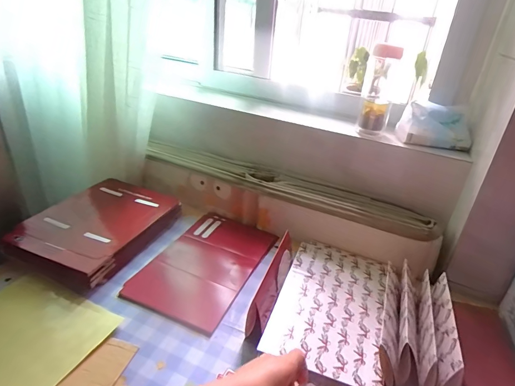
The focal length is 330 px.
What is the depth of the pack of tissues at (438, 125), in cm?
67.6
